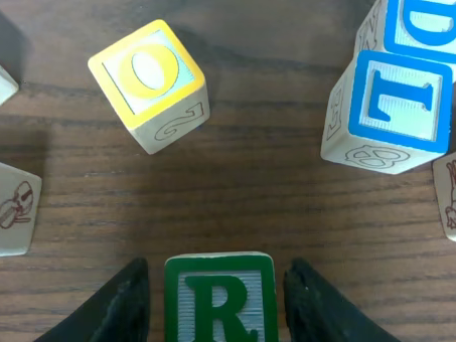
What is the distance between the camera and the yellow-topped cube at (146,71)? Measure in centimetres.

Around 10.3 cm.

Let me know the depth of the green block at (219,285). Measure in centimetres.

Around 8.2 cm.

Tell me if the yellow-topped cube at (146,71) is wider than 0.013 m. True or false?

True.

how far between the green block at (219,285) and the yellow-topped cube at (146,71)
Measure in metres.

Around 0.067 m.

